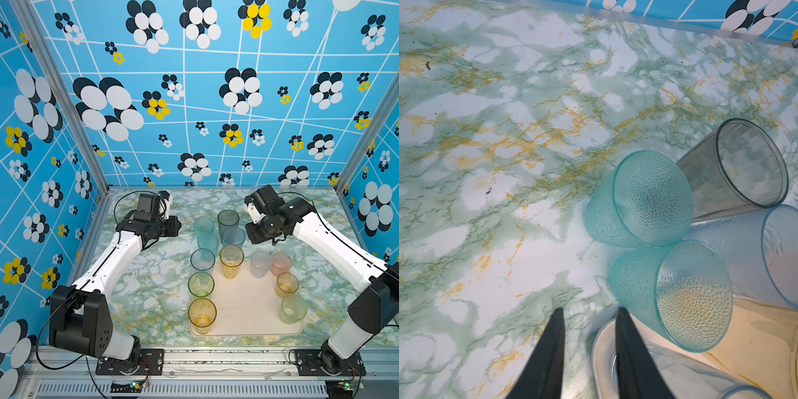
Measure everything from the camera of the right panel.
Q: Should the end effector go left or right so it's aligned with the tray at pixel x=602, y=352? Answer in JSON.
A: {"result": "right"}
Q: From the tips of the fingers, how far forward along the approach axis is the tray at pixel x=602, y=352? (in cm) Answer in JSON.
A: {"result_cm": 8.9}
